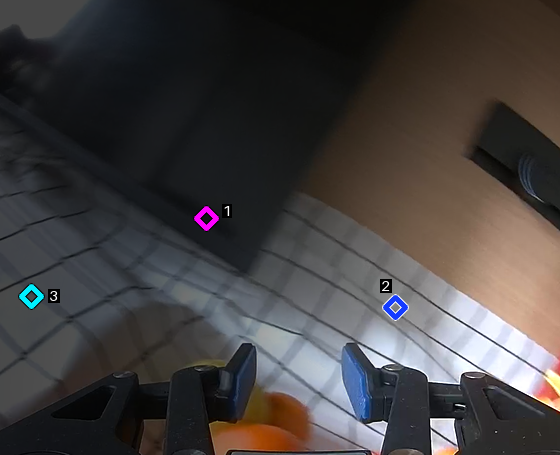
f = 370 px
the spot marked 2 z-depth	41.4 cm
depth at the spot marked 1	29.2 cm
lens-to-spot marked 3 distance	18.7 cm
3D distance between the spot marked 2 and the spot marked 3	37.3 cm
